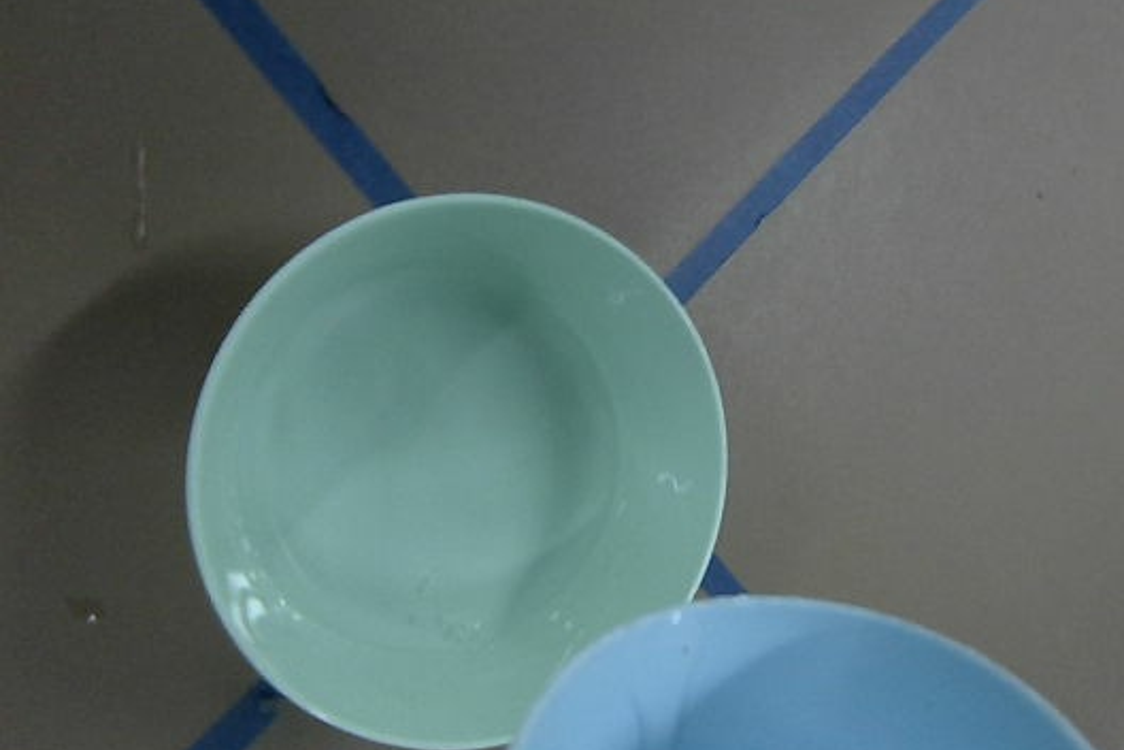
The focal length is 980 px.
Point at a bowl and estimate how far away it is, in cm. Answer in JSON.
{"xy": [456, 442], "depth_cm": 25.0}
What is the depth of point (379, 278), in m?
0.23
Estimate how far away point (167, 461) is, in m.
0.22
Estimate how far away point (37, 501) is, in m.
0.21
